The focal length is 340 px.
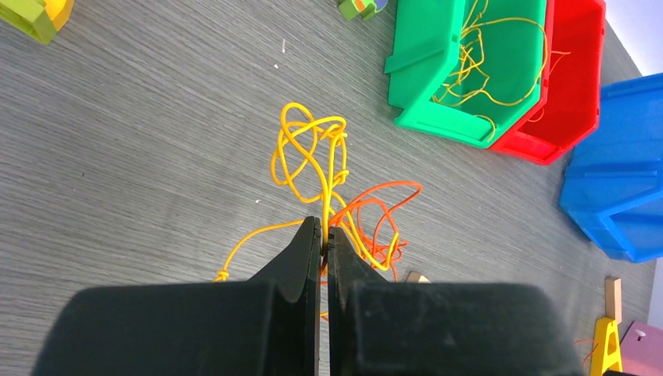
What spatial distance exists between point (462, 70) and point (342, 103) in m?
0.152

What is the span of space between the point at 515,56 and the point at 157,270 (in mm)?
347

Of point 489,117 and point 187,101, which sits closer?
point 187,101

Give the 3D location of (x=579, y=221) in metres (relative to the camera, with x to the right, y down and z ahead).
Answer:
(0.338, 0.044, 0.455)

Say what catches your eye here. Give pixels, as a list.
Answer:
- yellow cable (313, 153)
- orange-red cable (376, 215)

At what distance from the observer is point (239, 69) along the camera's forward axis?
23.9 cm

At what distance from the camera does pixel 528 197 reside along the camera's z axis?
43.5 cm

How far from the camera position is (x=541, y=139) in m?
0.400

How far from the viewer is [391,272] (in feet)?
1.032

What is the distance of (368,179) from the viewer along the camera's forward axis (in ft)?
0.986

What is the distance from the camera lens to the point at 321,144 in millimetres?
274

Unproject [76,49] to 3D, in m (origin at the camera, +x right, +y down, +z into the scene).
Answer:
(-0.146, -0.079, 0.191)

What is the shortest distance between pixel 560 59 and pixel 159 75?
0.426 metres

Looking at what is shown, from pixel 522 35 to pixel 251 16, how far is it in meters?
0.244

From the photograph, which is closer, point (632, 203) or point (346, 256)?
point (346, 256)

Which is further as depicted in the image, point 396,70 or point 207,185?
point 396,70

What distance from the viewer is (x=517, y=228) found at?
42.3 centimetres

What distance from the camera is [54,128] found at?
0.611 feet
